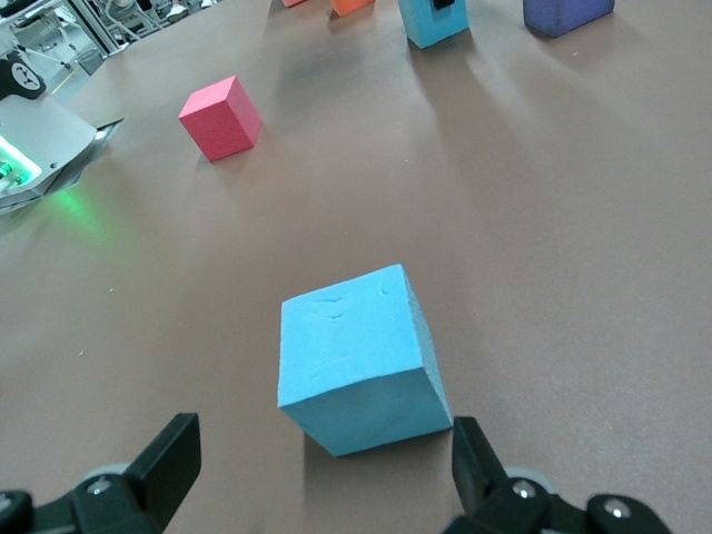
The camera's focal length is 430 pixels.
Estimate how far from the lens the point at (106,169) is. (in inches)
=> 23.0 in
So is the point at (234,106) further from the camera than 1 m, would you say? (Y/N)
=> N
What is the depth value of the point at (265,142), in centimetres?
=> 46.8 cm
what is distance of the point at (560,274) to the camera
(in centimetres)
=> 24.0 cm
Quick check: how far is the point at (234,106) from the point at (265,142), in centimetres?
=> 4.8 cm
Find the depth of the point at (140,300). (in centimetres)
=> 35.9 cm
